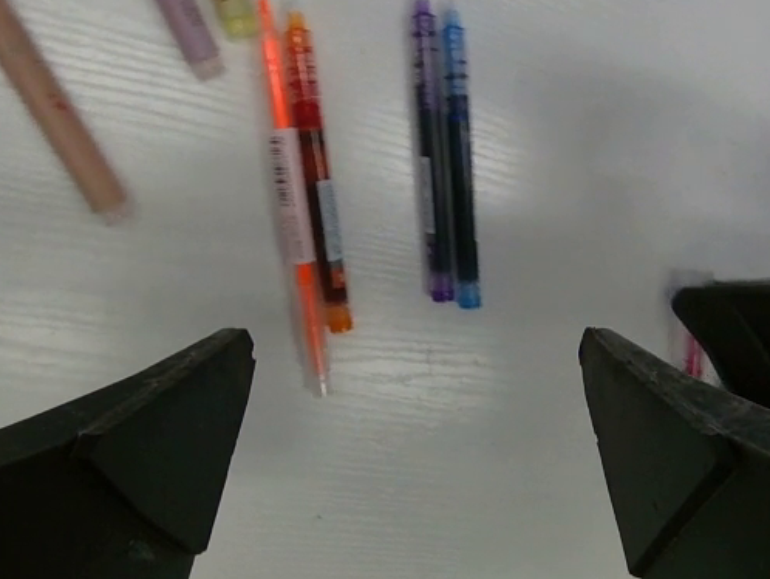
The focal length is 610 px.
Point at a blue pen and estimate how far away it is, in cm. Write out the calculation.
Position in the image: (456, 64)
Opposite edges: (452, 6), (468, 308)
Span in the image = sqrt((468 - 452)**2 + (308 - 6)**2) = 302 px
Physical span ~ 11.7 cm
Distance = focal length * physical span / span in the image = 610 * 11.7 / 302 = 23.6 cm
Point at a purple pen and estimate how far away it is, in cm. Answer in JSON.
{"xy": [436, 183], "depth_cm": 23.4}
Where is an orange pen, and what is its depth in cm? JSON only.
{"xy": [285, 147], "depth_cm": 21.0}
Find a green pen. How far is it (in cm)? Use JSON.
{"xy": [229, 8], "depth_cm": 19.6}
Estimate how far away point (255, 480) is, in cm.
23.7
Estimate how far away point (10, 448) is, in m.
0.078
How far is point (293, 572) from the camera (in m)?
0.249
